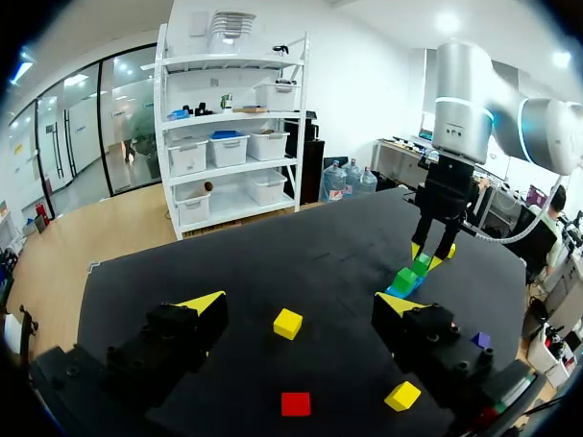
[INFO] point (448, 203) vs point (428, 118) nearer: point (448, 203)
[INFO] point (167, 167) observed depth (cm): 117.8
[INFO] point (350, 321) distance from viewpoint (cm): 27.7
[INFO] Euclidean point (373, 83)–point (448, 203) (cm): 282.2
